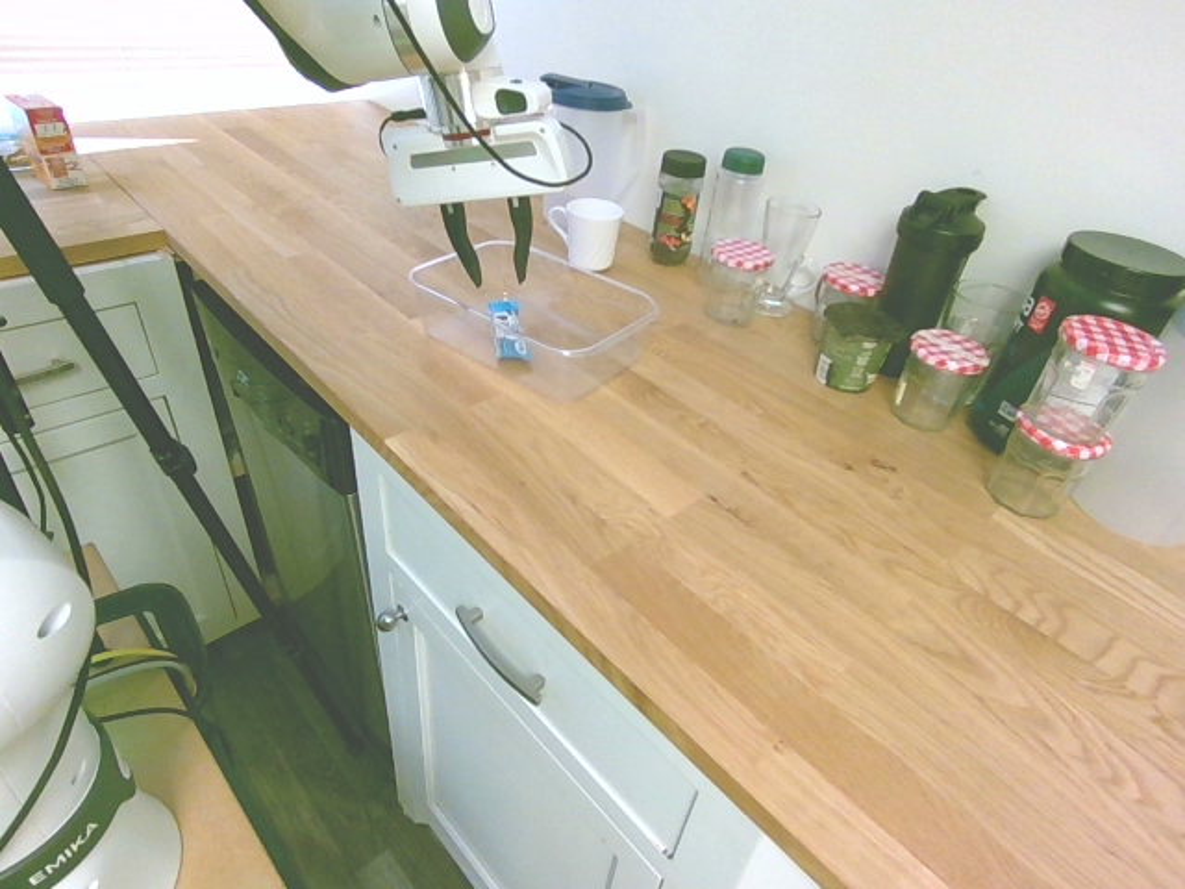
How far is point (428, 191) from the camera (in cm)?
78.4
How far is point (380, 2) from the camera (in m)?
0.59
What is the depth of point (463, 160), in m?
0.76
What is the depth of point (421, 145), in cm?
76.0
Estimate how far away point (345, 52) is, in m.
0.62
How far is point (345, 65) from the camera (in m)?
0.63
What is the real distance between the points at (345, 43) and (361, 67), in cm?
2.4
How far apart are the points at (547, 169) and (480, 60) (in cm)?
11.7
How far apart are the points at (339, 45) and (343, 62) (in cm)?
1.5
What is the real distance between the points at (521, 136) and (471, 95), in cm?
6.2
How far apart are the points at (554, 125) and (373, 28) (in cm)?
19.7
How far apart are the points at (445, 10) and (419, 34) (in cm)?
2.9
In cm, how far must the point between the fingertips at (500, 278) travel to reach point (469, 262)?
4.1
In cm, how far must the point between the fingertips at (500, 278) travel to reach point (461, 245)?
5.7
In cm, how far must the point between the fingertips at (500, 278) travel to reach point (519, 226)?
7.2
